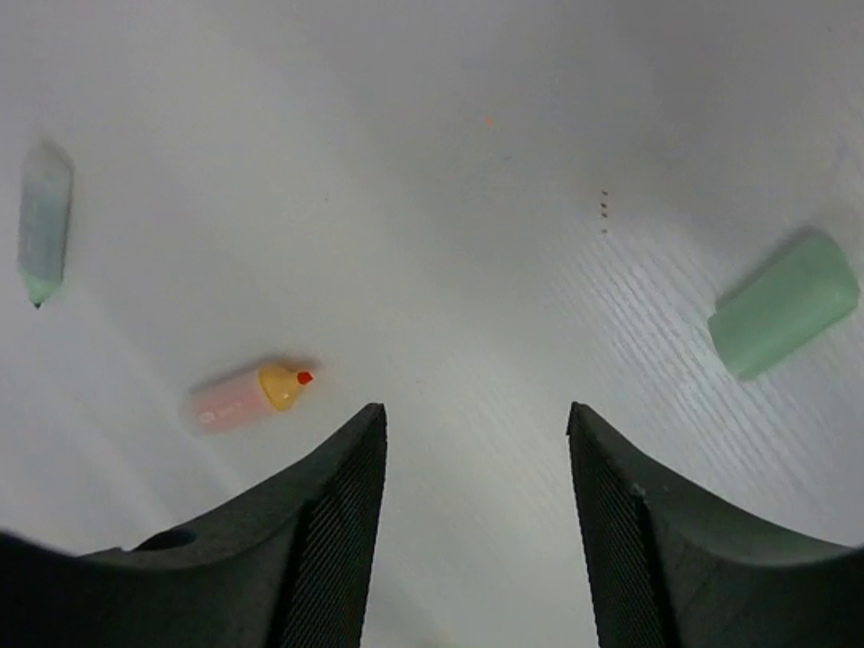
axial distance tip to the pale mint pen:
18.5 centimeters
